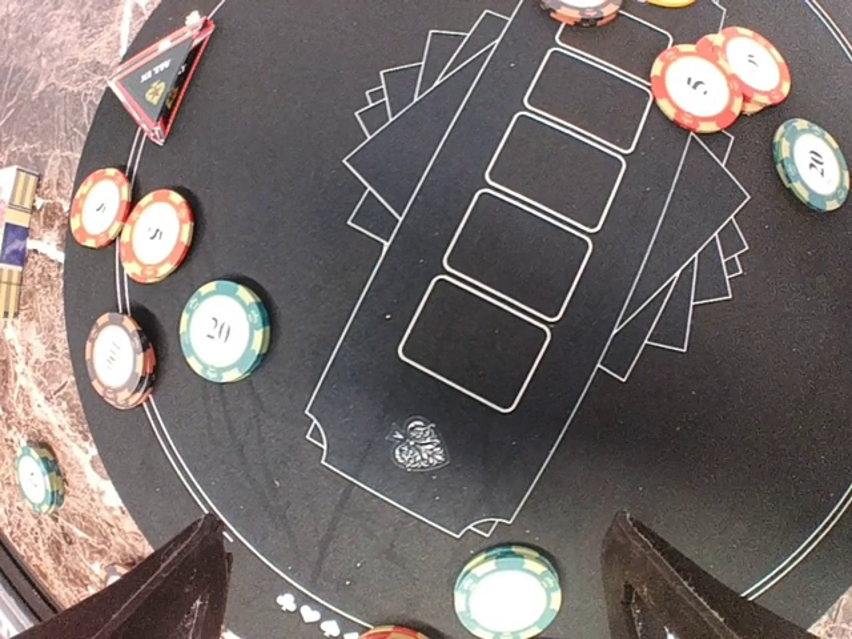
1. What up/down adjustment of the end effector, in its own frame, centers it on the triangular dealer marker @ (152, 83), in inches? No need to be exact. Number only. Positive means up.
5
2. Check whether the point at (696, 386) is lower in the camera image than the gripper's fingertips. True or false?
false
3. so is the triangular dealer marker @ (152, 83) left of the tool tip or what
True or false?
true
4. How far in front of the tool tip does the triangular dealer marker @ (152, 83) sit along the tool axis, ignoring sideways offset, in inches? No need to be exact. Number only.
6
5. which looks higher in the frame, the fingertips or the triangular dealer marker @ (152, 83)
the triangular dealer marker @ (152, 83)
